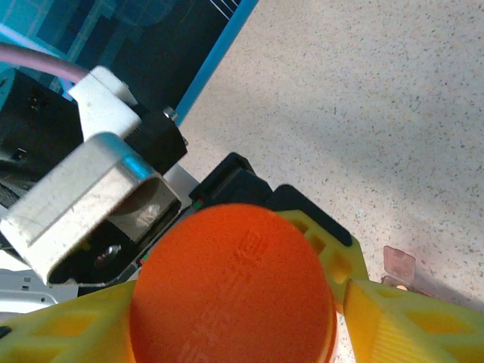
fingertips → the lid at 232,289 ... 0.022 metres
